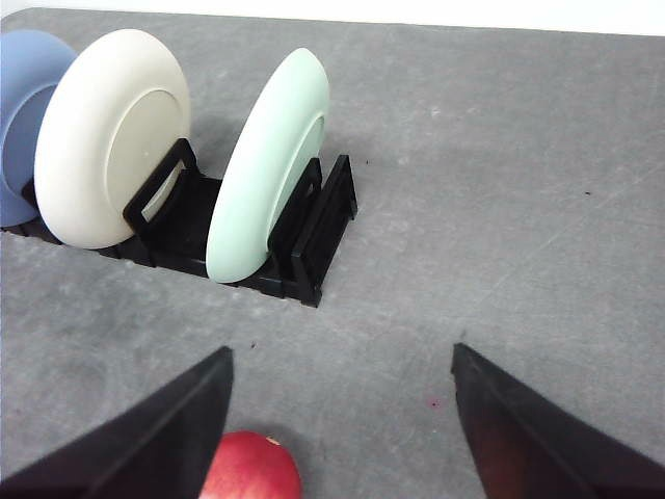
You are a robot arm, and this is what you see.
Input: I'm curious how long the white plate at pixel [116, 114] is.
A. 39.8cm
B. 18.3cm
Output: B
